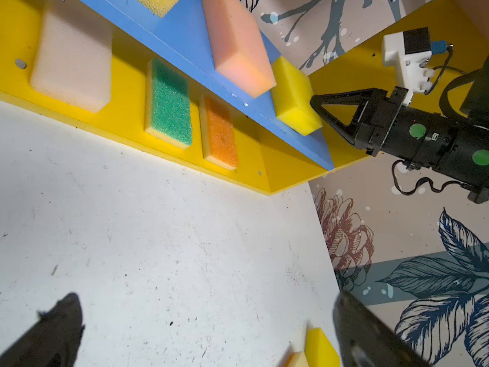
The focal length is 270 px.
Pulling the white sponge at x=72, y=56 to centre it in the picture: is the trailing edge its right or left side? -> Left.
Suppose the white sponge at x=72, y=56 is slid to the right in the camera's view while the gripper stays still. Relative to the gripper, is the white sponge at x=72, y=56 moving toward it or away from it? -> Toward it.
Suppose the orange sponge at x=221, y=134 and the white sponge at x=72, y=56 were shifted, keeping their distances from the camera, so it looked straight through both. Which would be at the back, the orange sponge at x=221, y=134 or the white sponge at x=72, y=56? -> The orange sponge.
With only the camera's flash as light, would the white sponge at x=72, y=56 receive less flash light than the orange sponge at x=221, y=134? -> No.
